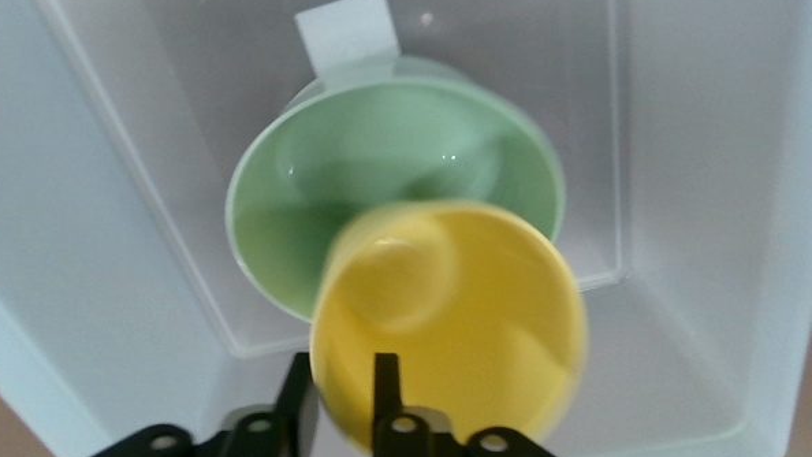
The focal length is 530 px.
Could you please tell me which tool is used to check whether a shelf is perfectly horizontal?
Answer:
A spirit level
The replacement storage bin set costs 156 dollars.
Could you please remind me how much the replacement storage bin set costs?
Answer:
The replacement storage bin set costs 156 dollars.
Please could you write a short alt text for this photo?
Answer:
A yellow cup in front of a mint green one, seen from above in a pale bin.
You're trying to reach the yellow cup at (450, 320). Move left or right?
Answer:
right
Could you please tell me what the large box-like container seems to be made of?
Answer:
Translucent plastic
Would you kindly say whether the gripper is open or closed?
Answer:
Partly closed, with a gap between the fingers
